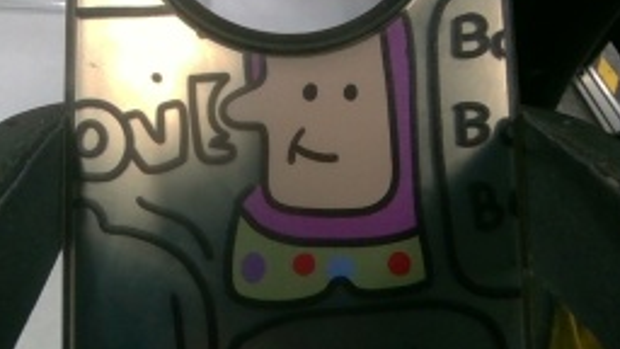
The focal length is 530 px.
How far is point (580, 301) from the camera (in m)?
0.069
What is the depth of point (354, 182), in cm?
8.2
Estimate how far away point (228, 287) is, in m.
0.080
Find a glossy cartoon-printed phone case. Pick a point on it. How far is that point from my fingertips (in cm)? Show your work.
Where the fingertips would meet: pixel (280, 134), depth ≈ 11.4 cm
Glossy cartoon-printed phone case: pixel (294, 258), depth ≈ 8.1 cm
Forward = object depth − fingertip depth = 8.1 − 11.4 = -3.3 cm
Right of the fingertips ≈ -0.1 cm
Down from the fingertips ≈ 1.7 cm
Straight-line distance = √(forward² + right² + down²) = √((-3.3)² + (-0.1)² + 1.7²) = 3.7 cm
